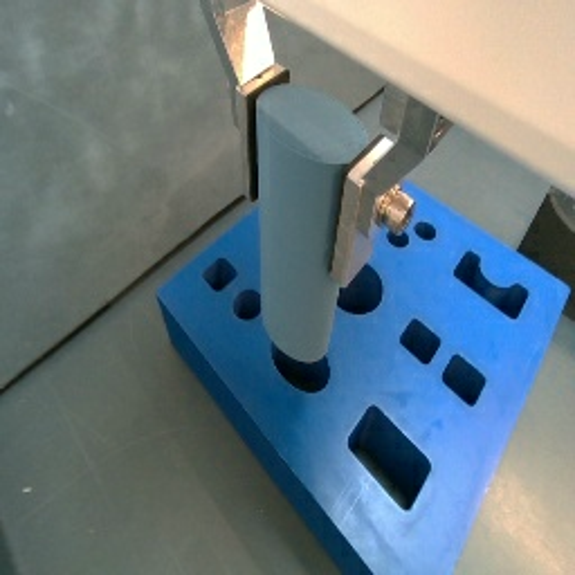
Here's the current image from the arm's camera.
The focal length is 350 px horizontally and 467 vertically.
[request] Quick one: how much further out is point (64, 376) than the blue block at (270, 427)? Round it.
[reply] Roughly 0.07 meters
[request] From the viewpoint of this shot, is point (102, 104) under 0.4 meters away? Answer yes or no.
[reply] Yes
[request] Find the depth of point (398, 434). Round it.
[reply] Roughly 0.21 meters
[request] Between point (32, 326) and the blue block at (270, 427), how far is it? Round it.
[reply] Roughly 0.21 meters
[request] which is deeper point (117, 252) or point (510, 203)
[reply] Point (510, 203)
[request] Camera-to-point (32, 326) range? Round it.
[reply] Roughly 0.28 meters
